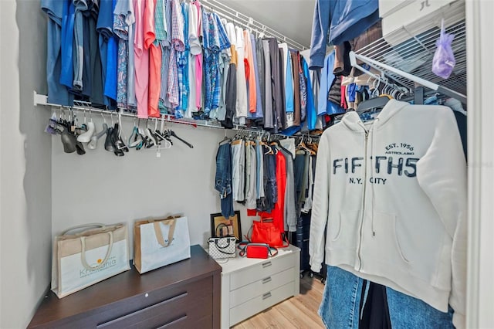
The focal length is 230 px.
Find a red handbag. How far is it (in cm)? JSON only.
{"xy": [256, 250], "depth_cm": 156.4}
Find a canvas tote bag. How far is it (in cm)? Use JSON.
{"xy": [88, 256], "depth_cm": 109.1}
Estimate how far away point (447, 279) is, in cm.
62.8
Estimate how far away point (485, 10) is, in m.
0.465
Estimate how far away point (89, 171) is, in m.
1.270
